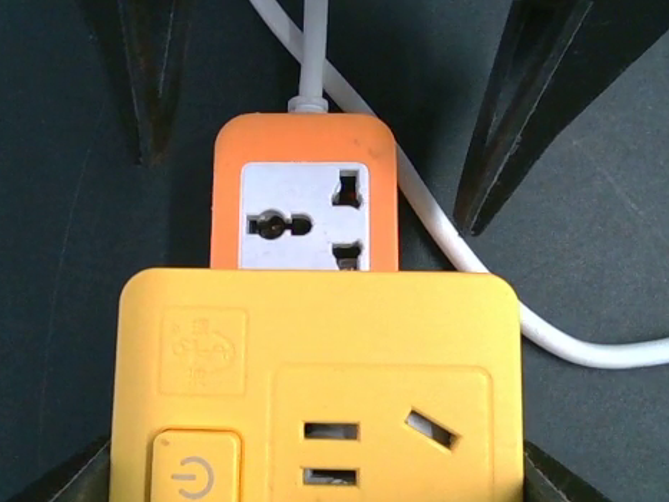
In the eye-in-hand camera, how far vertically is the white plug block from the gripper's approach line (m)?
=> 0.018 m up
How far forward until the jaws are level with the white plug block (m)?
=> 0.069 m
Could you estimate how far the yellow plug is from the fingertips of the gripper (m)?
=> 0.018 m
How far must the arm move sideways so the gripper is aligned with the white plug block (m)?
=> 0.006 m to the left
